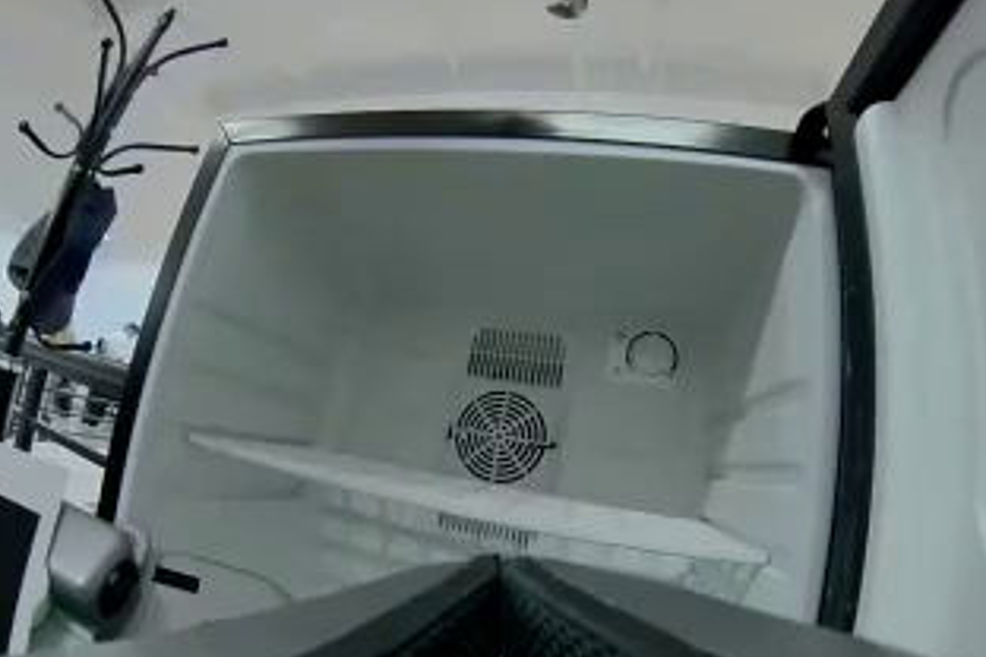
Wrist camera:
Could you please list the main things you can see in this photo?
I can see an open, mostly empty fridge with a shelf and vents, a rack with curved hooks and something dark hanging on it, railings, a grey device and the dark gripper.

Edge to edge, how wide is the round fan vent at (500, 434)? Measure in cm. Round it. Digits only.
9

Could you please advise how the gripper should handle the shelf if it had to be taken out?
Grip the shelf gently by its front edge, keep it level, and slide it straight out without knocking the side walls.

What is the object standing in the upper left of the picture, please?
It is a dark stand with curved, ball-tipped hooks for hanging coats or hats.

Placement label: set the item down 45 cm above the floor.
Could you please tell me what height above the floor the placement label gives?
The label gives a height of 45 cm above the floor.

